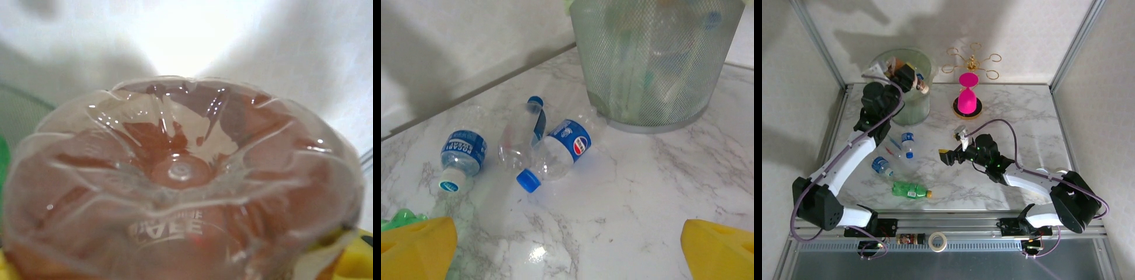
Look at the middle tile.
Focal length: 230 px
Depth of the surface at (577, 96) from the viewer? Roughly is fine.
Approx. 49 centimetres
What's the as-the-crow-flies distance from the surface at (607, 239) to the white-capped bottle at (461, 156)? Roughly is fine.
Approx. 23 centimetres
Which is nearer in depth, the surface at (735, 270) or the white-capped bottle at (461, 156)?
The surface at (735, 270)
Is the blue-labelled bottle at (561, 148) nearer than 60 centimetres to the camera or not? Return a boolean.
True
